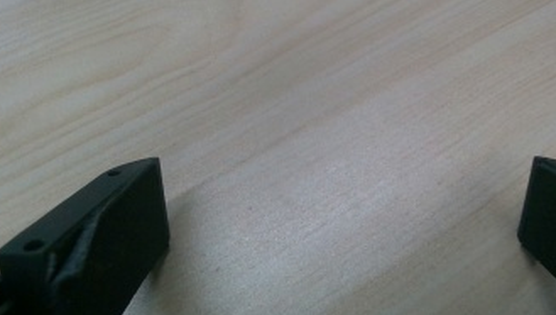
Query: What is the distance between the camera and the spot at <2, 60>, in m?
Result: 0.17 m
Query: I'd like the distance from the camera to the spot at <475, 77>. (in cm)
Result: 14 cm
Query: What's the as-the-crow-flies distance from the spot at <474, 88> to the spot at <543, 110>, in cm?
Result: 3 cm
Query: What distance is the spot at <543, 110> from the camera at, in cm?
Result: 13 cm
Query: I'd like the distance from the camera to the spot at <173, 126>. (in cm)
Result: 14 cm
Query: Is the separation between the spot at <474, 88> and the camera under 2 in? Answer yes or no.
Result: no
